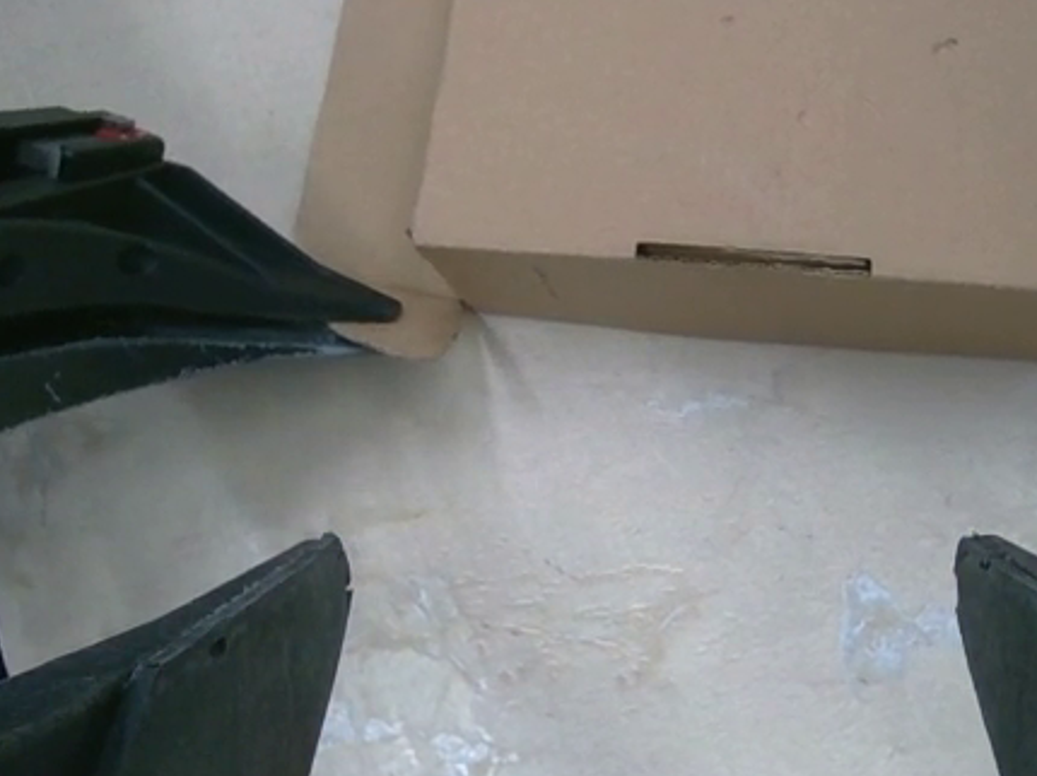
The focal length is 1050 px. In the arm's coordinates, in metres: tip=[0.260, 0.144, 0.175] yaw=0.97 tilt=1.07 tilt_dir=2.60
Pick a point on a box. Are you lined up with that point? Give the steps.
Box: at (719, 112)
Where the gripper would land if it went straight down: (714, 578)
Error right in the image ≈ 0.006 m
Error up in the image ≈ 0.117 m
Image right, in the arm's axes = (cos(yaw), sin(yaw)) = (cos(0.97), sin(0.97)) = (0.565, 0.825)
Image up, in the arm's axes = (-sin(yaw), cos(yaw)) = (-0.825, 0.565)
Move = error right × image right + error up × image up = 0.006 × (0.565, 0.825) + 0.117 × (-0.825, 0.565) = (-0.093, 0.071) m
Target = tip + move = (0.260, 0.144) + (-0.093, 0.071) = (0.167, 0.215) m
Length of the move = √((-0.093)² + 0.071²) = 0.117 m
Lined up (within 0.02 m)? 0.117 ≥ 0.02, so no
